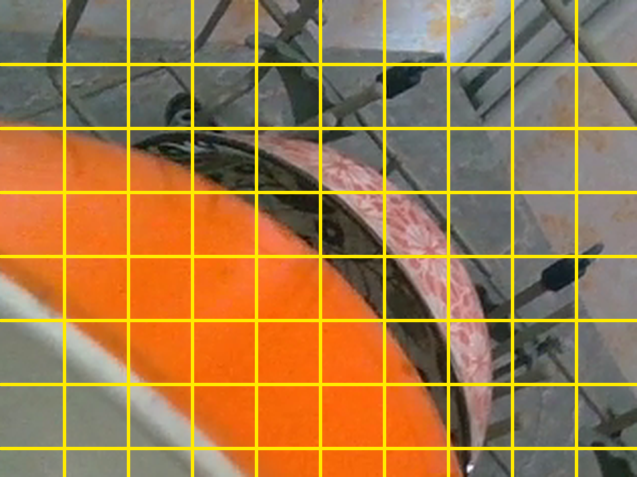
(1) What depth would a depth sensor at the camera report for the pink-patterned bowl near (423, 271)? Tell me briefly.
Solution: Estimated at 15.6 centimetres.
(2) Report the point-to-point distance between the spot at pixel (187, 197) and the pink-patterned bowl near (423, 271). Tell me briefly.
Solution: I'd say 8.8 centimetres.
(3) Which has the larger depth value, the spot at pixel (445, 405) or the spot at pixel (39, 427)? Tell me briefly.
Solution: The spot at pixel (445, 405) is further.
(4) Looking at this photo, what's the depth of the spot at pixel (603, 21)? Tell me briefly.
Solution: It's roughly 47.8 centimetres from the lens.
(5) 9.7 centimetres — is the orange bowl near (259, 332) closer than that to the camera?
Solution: yes
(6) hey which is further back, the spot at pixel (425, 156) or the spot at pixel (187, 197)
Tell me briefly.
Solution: My answer is the spot at pixel (425, 156).
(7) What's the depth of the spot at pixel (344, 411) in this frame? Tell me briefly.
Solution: Depth: 6.7 centimetres.
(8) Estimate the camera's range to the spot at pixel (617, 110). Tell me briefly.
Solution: Somewhere near 48.6 centimetres.
